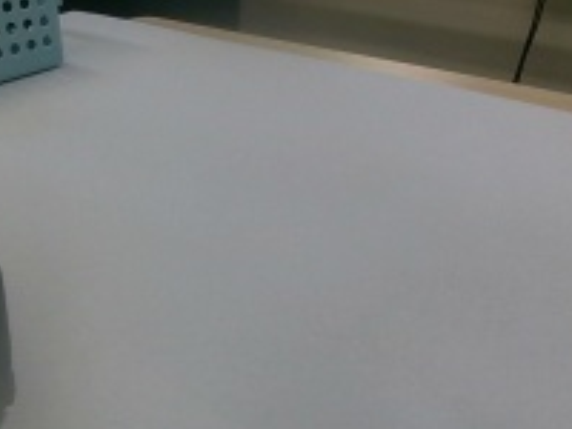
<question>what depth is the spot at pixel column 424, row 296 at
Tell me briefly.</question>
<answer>25 cm, roughly.</answer>
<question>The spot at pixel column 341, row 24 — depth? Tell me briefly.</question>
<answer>Close to 172 cm.</answer>
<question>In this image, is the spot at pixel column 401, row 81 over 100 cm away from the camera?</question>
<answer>No</answer>
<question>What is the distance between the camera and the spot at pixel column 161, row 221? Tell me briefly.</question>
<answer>The spot at pixel column 161, row 221 sits about 29 cm away.</answer>
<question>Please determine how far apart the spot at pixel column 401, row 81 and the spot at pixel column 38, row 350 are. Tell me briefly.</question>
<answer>Somewhere around 35 cm.</answer>
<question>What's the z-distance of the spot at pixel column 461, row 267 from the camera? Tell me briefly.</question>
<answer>Roughly 27 cm.</answer>
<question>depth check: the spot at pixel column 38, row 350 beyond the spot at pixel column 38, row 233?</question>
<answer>No</answer>
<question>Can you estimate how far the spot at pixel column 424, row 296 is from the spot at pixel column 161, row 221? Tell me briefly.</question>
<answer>They're about 13 cm apart.</answer>
